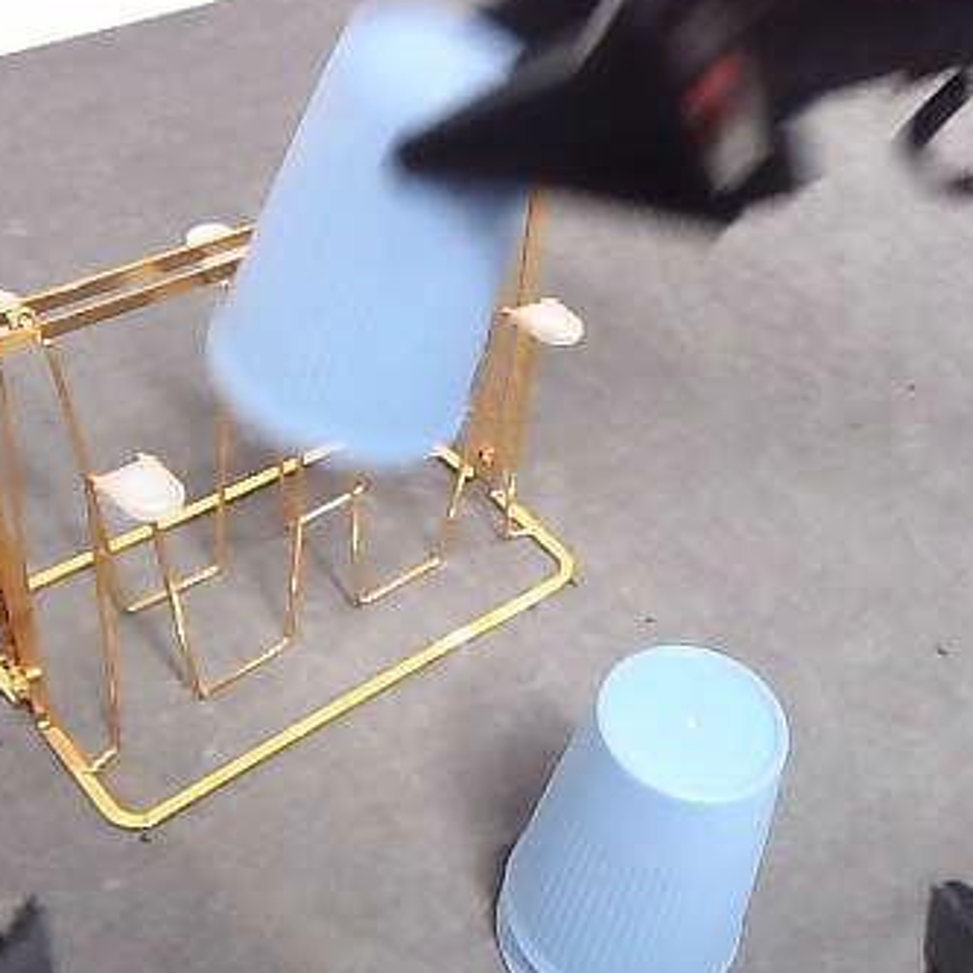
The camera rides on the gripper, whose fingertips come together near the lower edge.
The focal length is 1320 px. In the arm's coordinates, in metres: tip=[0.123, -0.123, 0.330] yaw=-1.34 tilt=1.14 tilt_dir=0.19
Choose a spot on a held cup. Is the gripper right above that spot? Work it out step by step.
Held cup: pixel (360, 235)
Where the gripper would land: below the picture
Gap right in the picture ~ -0.027 m
Gap up in the picture ~ 0.215 m
Picture right, in the arm's axes = (cos(yaw), sin(yaw)) = (cos(-1.34), sin(-1.34)) = (0.229, -0.973)
Picture up, in the arm's axes = (-sin(yaw), cos(yaw)) = (0.973, 0.229)
Move = gap right * picture right + gap up * picture up = -0.027 * (0.229, -0.973) + 0.215 * (0.973, 0.229) = (0.203, 0.076) m
New position = tip + move = (0.123, -0.123) + (0.203, 0.076) = (0.326, -0.047) m
Distance to move = sqrt(0.203**2 + 0.076**2) = 0.217 m
Lined up (within 0.02 m)? 0.217 >= 0.02, so no
